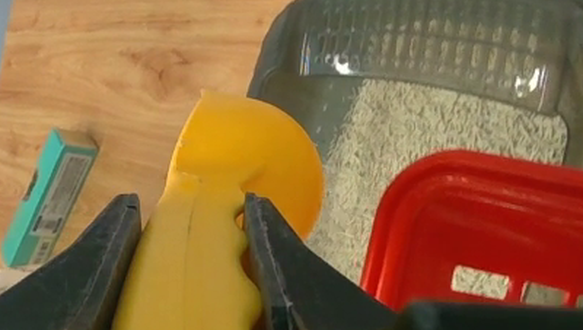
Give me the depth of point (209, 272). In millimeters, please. Approx. 107 mm.
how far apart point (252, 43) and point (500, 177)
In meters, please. Approx. 0.420 m.
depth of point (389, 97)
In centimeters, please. Approx. 48.2 cm.
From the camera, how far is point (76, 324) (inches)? Approx. 2.9 in.
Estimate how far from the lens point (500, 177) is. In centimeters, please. Approx. 19.3 cm.
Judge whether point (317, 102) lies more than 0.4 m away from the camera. Yes.
